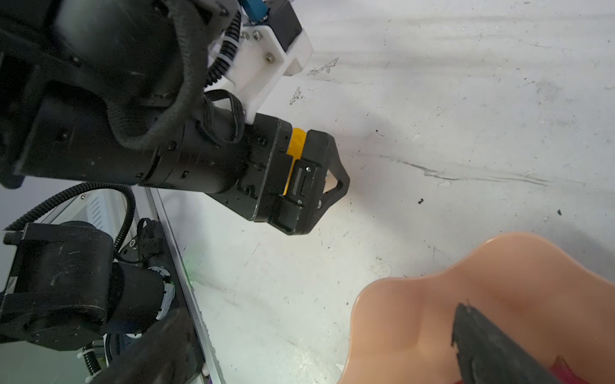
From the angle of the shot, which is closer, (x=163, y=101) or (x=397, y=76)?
(x=163, y=101)

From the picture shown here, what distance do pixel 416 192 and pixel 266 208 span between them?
154 mm

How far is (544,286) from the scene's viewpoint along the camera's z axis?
0.171 meters

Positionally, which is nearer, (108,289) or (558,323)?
(558,323)

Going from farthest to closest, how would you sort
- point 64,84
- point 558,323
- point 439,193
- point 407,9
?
point 407,9 → point 439,193 → point 558,323 → point 64,84

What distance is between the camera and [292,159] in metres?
0.189

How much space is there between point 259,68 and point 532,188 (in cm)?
23.6

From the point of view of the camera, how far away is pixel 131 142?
113mm

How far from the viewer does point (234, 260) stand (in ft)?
1.091

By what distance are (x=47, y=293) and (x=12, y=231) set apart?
58 millimetres

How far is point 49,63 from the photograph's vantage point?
94mm

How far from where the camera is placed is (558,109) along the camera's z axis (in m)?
0.238

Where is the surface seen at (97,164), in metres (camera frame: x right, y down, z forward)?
(-0.091, -0.012, 0.126)

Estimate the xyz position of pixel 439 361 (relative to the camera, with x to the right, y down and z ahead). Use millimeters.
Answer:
(90, 106, 202)

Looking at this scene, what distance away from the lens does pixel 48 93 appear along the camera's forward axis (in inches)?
4.16

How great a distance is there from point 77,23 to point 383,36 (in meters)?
0.351

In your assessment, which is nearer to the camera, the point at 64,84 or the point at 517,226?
the point at 64,84

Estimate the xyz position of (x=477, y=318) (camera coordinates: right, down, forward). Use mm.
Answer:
(49, 34, 85)

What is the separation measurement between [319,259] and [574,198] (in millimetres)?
215

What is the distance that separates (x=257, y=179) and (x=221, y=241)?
0.627 feet

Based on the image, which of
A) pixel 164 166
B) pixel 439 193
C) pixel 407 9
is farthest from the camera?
pixel 407 9

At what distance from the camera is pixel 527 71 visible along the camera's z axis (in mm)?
260

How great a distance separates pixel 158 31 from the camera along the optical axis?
8.8 centimetres
